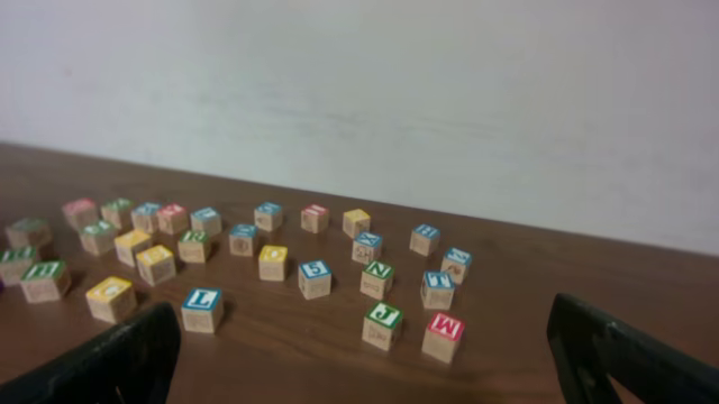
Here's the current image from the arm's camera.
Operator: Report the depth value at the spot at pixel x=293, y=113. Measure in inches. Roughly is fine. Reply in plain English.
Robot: Estimated at 24 inches.
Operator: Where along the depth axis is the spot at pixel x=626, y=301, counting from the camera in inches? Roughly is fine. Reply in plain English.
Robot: Approximately 18 inches.
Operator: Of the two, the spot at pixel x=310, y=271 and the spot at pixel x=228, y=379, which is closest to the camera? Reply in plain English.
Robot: The spot at pixel x=228, y=379 is nearer the lens.
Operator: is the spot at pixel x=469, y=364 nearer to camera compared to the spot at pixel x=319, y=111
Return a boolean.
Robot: true
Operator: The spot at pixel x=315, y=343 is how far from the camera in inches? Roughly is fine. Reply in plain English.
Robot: I'd estimate 14 inches.
